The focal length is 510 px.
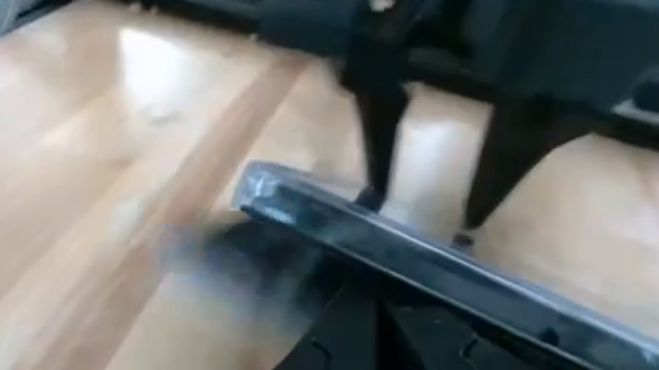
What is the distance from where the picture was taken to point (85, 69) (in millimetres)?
305

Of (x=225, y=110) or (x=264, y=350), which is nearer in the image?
(x=264, y=350)

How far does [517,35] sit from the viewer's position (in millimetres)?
154

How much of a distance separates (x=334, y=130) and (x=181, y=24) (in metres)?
0.164

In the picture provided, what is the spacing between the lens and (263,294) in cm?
19.6

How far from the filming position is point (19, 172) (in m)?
0.225

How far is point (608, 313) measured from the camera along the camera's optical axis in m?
0.224

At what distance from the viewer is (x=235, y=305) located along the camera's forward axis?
0.190 metres

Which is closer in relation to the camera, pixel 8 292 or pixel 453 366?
pixel 453 366

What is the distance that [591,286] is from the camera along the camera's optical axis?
0.236 meters

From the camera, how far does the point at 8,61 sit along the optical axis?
29.7 cm

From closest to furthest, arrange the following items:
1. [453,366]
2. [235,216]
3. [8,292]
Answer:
[453,366] < [8,292] < [235,216]

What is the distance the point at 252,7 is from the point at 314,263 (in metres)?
0.243

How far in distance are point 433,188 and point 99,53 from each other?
0.226 meters

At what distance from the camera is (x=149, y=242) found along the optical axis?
20.7 centimetres

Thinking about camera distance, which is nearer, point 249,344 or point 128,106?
point 249,344

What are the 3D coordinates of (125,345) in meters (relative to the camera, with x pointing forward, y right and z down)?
(0.168, -0.069, 0.055)

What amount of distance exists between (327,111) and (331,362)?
0.264 metres

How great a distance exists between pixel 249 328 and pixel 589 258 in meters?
0.175

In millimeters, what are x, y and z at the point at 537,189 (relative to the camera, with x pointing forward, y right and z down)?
(293, 120, 3)

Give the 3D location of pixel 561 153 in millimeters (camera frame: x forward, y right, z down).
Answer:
(332, 151, -20)

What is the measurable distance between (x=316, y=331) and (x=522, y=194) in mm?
239

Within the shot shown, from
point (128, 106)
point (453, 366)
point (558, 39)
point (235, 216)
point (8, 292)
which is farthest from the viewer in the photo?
point (128, 106)
